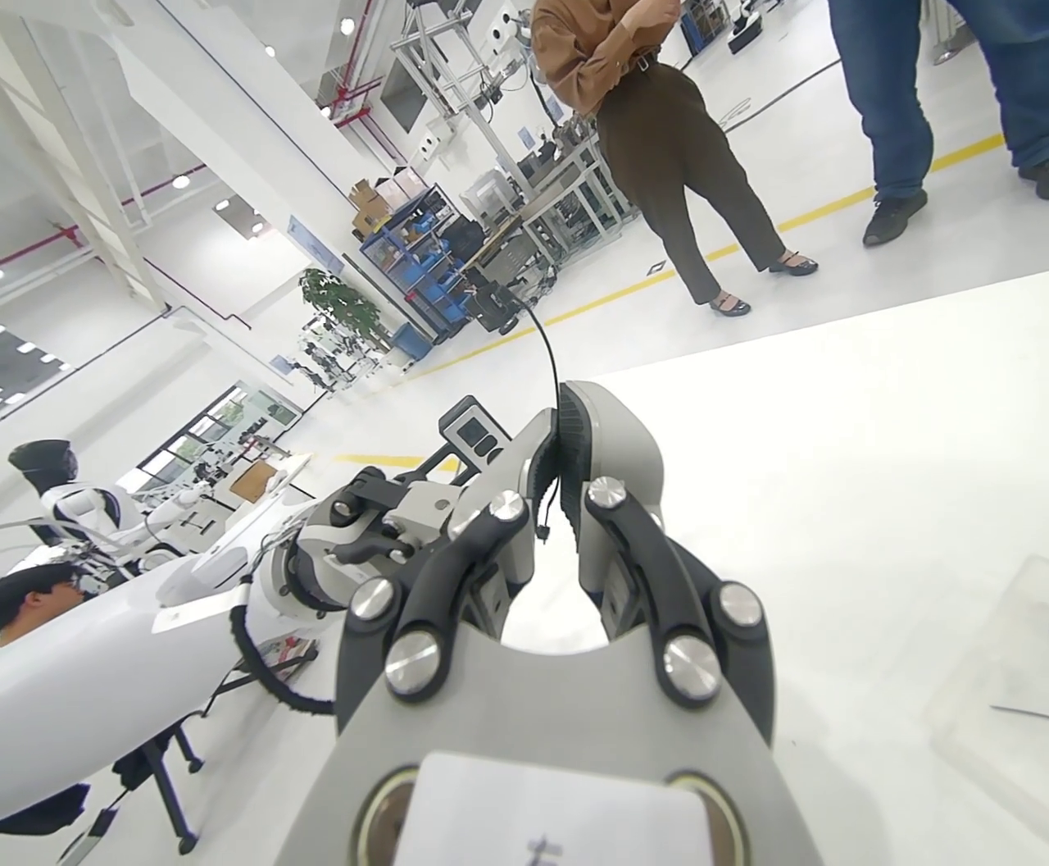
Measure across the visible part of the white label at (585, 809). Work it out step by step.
True size ~ 3.4 cm
Edge pixels: (410, 809), (704, 809)
Size in the image = 704 - 410 = 294 px
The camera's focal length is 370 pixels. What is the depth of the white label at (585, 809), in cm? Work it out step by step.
Depth = focal length * true size / size in the image = 370 * 3.4 / 294 = 4.3 cm
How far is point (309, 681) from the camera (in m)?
1.71
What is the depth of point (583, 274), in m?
3.44
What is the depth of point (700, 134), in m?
1.29
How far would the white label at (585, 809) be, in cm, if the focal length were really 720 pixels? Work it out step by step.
Depth = focal length * true size / size in the image = 720 * 3.4 / 294 = 8.3 cm
